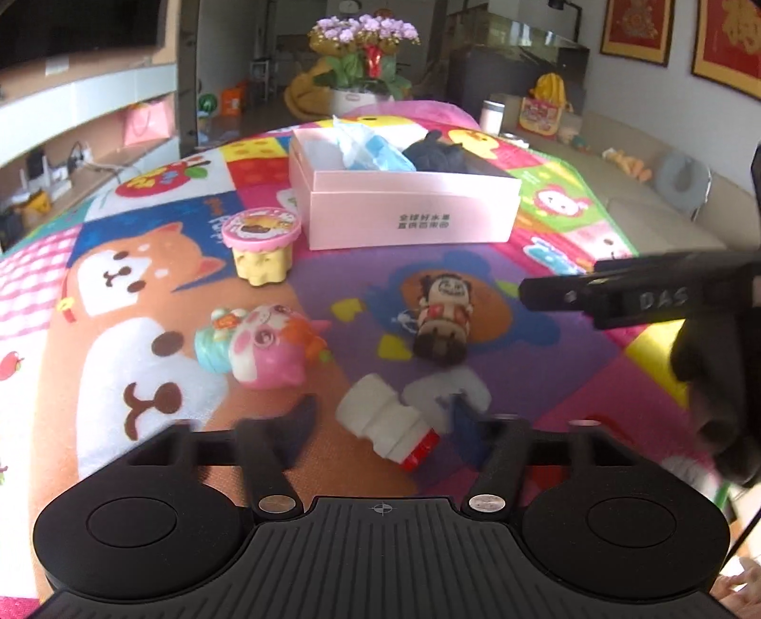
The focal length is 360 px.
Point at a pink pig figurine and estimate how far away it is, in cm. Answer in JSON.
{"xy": [273, 344], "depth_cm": 15.8}
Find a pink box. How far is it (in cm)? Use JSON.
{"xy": [345, 207], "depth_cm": 27.0}
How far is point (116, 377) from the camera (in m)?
0.17
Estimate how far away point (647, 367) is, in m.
0.22
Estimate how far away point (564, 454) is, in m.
0.08
